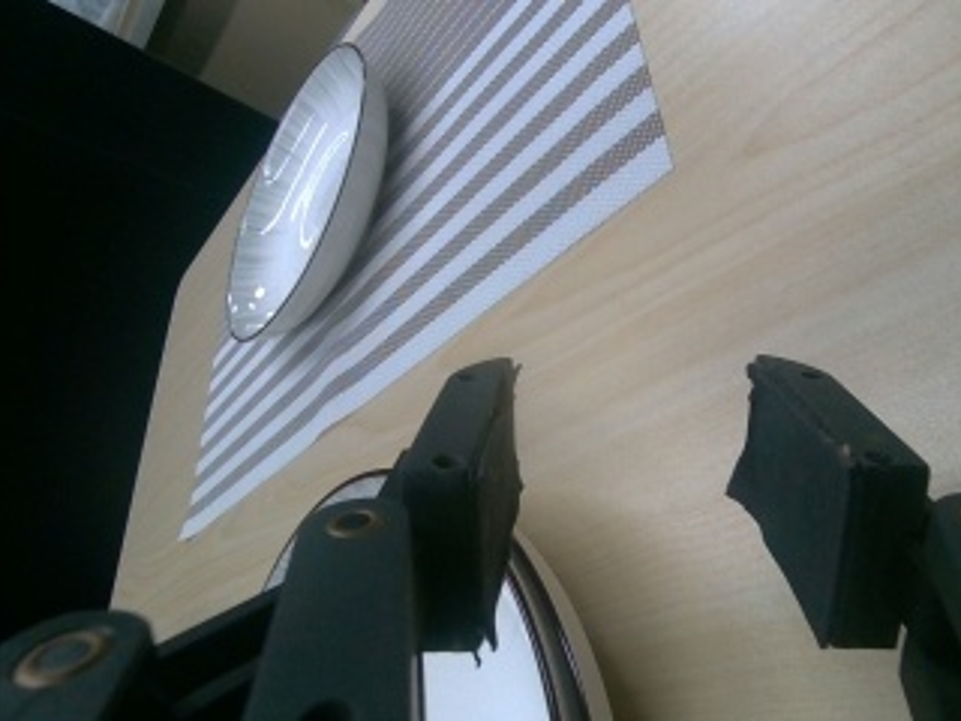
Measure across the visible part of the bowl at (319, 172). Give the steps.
Real span ≈ 16.9 cm
Edge pixels: (265, 336), (359, 54)
Span in pixels = √((359 − 265)² + (336 − 54)²) = 297 px
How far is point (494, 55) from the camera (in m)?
0.306
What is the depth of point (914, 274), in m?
0.138
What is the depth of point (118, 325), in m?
1.395
